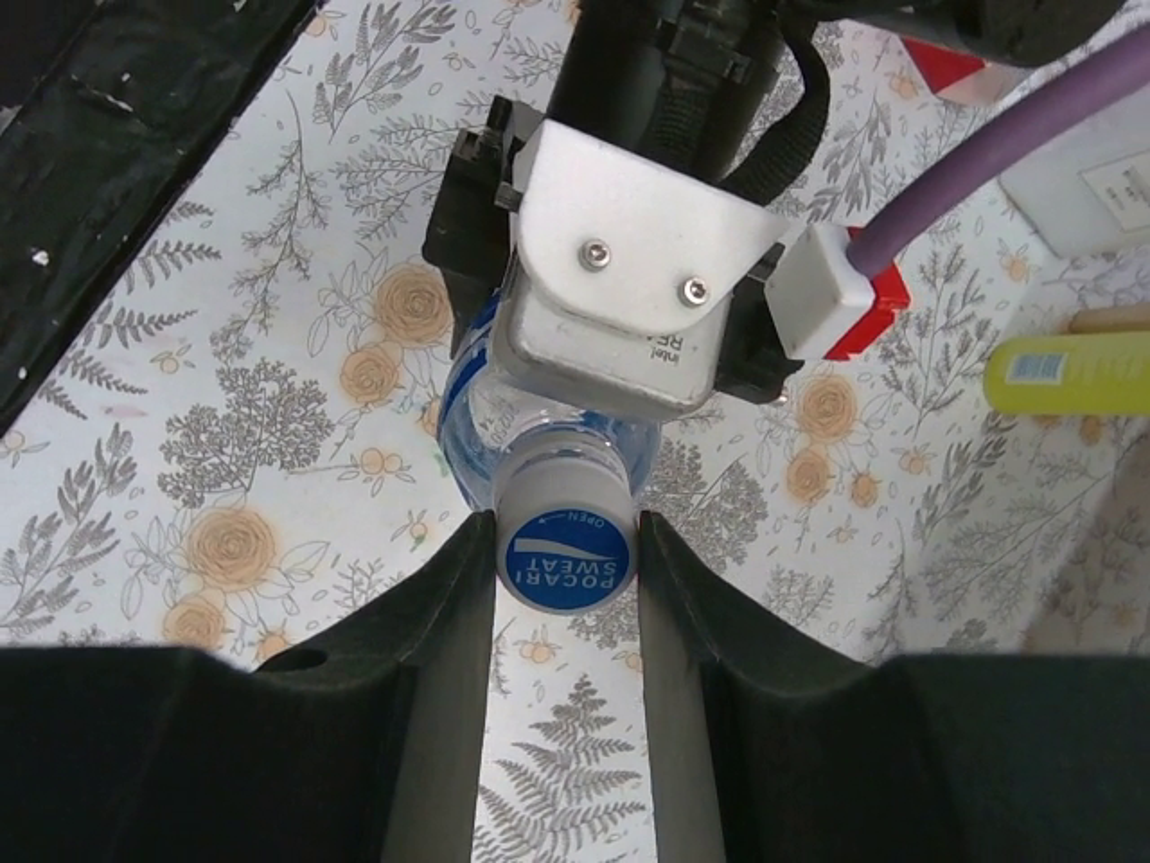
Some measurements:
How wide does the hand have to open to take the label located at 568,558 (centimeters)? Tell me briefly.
The real-world width of the label located at 568,558 is close to 2.5cm.
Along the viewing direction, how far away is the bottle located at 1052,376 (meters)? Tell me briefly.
In camera coordinates, the bottle located at 1052,376 has a depth of 0.388m.
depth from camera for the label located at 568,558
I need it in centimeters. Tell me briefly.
The distance from the camera to the label located at 568,558 is 14.1cm.
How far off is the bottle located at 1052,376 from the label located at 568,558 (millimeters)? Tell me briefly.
The label located at 568,558 and the bottle located at 1052,376 are 368mm apart.
